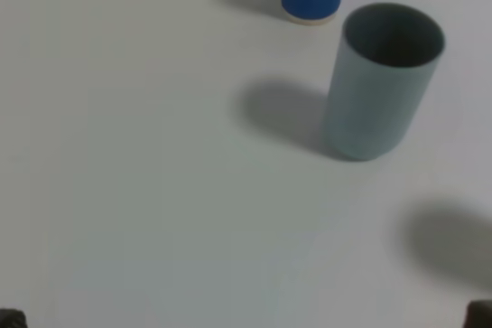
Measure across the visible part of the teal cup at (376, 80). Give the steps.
Real span ≈ 6.6 cm
Endpoints: (335, 62), (420, 100)
Apparent span = √((420 - 335)² + (100 - 62)²) = 93 px
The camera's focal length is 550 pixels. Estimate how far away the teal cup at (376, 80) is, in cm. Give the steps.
Depth = focal length × real span / apparent span = 550 × 6.6 / 93 = 39.0 cm
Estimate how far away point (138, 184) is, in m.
0.427
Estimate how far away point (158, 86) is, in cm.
48.4
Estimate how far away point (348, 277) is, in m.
0.385
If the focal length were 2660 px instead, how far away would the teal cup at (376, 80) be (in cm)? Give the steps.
Depth = focal length × real span / apparent span = 2660 × 6.6 / 93 = 188.8 cm
